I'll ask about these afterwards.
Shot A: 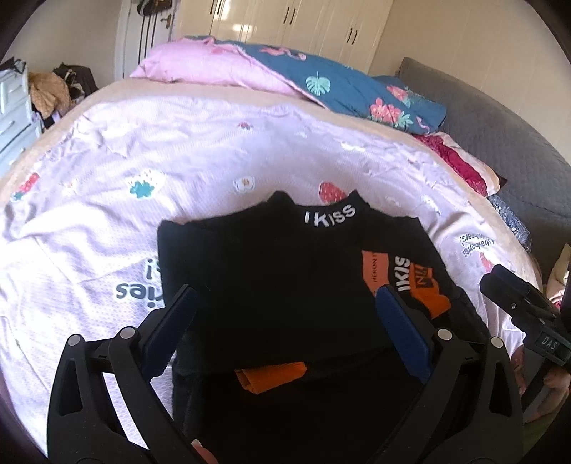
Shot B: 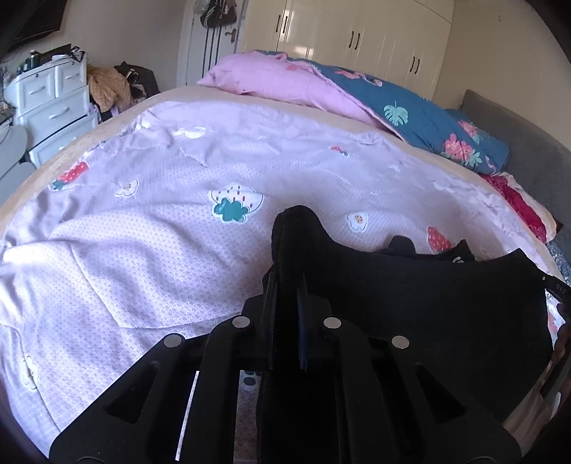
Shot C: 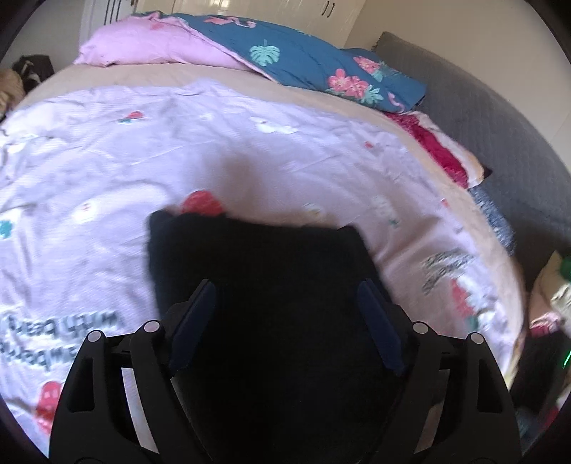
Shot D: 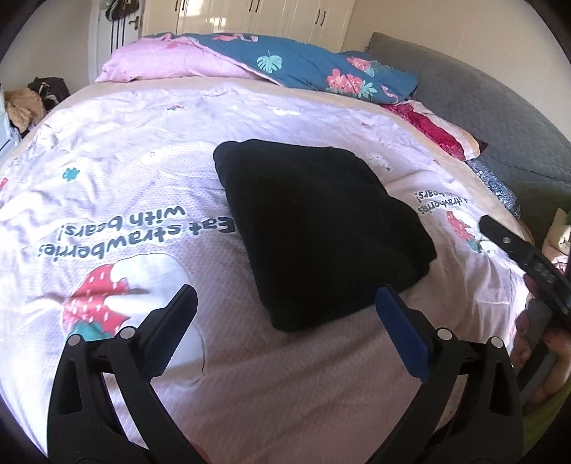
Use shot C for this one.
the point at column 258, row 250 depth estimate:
18cm
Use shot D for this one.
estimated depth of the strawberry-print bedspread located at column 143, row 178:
26cm
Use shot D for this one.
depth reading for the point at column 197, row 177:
29cm
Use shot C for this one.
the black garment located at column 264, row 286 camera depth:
16cm
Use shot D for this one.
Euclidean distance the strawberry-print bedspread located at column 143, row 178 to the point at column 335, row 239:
27cm
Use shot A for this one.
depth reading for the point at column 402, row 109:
93cm
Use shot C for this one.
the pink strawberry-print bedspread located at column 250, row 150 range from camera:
34cm
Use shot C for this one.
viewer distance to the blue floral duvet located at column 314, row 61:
68cm
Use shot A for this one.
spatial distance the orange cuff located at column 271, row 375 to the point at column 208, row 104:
59cm
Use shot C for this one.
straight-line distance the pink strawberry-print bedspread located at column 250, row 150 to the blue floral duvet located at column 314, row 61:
65cm
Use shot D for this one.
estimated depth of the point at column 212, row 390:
12cm
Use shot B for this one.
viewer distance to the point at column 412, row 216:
31cm
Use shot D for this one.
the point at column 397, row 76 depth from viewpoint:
101cm
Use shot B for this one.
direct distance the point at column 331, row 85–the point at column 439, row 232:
86cm
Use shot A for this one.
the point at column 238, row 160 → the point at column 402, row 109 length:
104cm
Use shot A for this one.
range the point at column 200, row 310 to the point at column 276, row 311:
7cm
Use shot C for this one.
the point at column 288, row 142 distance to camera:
38cm
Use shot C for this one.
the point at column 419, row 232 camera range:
35cm
